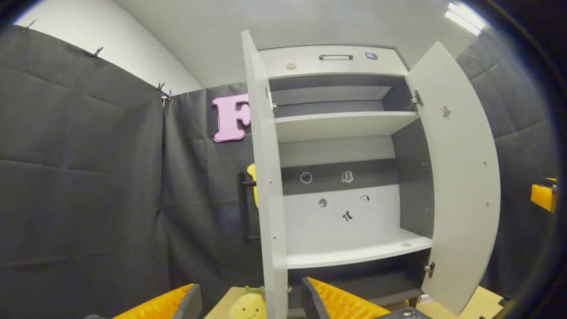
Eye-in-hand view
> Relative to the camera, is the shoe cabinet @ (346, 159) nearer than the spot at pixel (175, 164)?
yep
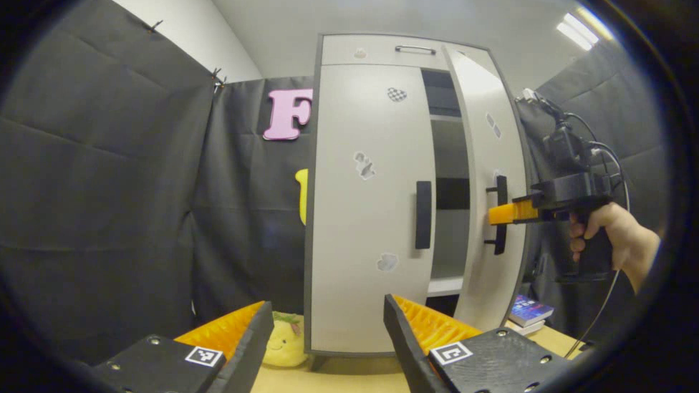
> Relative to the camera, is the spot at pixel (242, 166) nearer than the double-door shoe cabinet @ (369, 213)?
nope
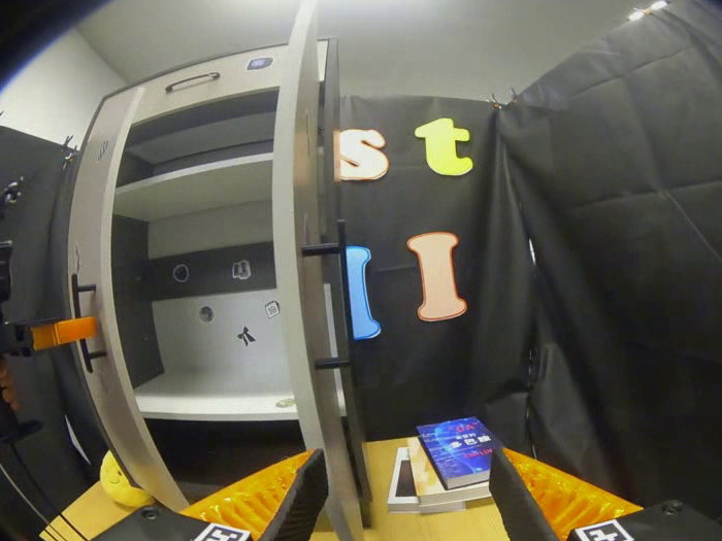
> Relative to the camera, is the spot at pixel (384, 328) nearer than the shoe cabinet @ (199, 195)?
nope
